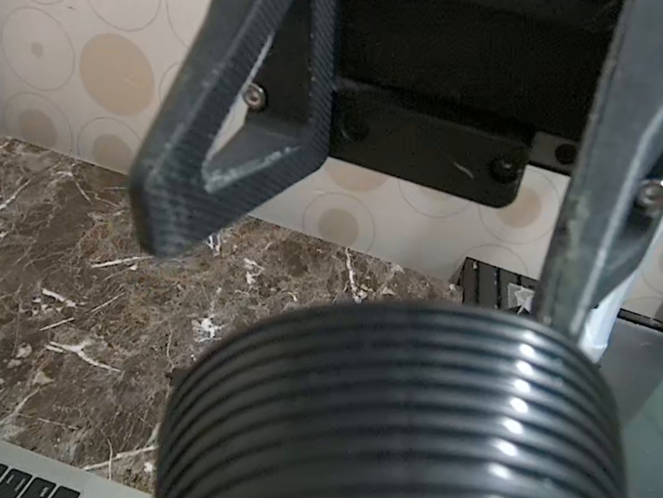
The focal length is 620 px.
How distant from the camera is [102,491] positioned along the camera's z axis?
1.578 feet

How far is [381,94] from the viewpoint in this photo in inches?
5.99

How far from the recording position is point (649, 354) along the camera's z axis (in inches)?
29.70

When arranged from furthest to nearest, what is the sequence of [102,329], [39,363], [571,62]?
[102,329] → [39,363] → [571,62]

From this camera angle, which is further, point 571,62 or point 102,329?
point 102,329

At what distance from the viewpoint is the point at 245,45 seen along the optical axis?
10.8cm

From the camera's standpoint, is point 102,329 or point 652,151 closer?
point 652,151

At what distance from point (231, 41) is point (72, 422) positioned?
0.489 meters

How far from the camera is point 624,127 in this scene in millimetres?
91

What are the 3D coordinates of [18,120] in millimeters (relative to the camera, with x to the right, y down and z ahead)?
(-442, -175, 916)

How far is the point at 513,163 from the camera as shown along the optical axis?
0.149 m

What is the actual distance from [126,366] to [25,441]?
10.1 cm

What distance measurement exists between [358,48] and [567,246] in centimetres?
8.2

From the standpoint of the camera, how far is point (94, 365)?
0.578 m

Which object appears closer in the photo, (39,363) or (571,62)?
(571,62)

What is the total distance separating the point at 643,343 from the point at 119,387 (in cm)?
61.2

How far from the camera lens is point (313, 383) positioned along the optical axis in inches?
2.53

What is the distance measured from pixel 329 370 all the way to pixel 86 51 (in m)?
0.880

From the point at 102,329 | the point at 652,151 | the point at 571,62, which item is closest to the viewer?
the point at 652,151

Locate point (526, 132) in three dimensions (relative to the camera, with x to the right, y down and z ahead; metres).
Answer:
(0.047, -0.026, 0.144)

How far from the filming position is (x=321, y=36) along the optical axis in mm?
140

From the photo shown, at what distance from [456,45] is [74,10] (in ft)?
2.640

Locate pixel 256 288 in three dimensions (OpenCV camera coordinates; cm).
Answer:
(-8.1, 3.8, 70.8)
